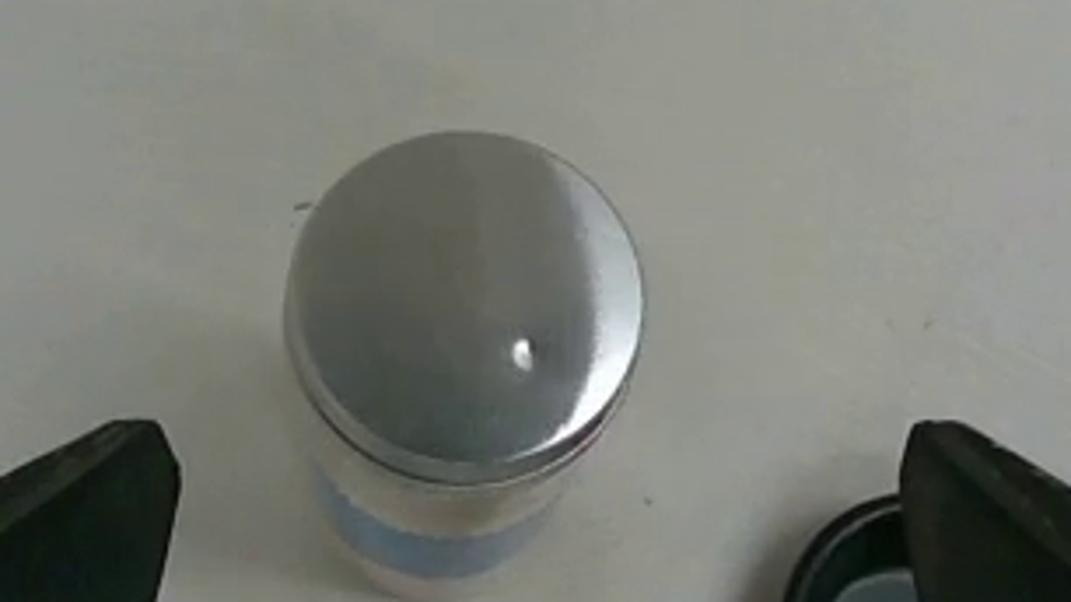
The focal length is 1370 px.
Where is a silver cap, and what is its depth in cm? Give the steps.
Pixel: (467, 281)
Edges: (288, 283), (638, 333)
Span in pixels = sqrt((638 - 288)^2 + (333 - 283)^2) = 354 px
Physical span: about 5.5 cm
Depth = focal length * physical span / span in pixels = 1370 * 5.5 / 354 = 21.3 cm
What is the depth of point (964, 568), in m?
0.126
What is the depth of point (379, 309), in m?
0.211
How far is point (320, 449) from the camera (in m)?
0.233
